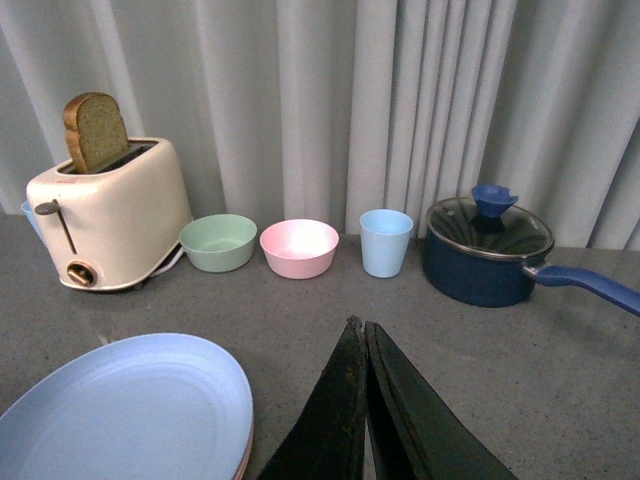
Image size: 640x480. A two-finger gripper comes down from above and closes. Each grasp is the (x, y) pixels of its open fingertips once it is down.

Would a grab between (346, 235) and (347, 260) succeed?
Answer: No

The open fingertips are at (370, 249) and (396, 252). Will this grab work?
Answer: No

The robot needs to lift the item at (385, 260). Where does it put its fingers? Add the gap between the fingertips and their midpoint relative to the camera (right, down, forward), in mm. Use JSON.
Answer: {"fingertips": [[353, 248], [413, 253]], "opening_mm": 82, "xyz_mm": [88, 8, 554]}

